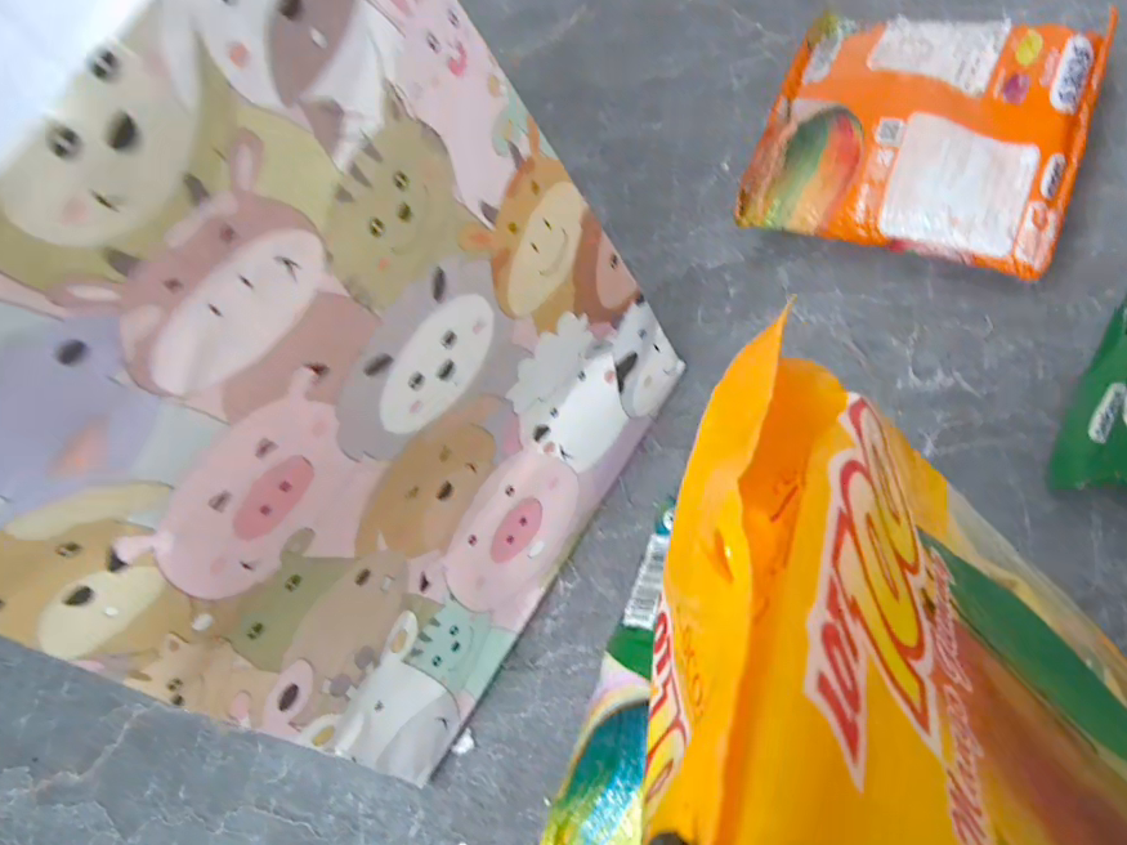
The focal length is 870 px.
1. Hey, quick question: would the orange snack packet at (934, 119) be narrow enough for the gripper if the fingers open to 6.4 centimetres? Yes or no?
No
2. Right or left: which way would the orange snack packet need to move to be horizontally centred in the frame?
Left
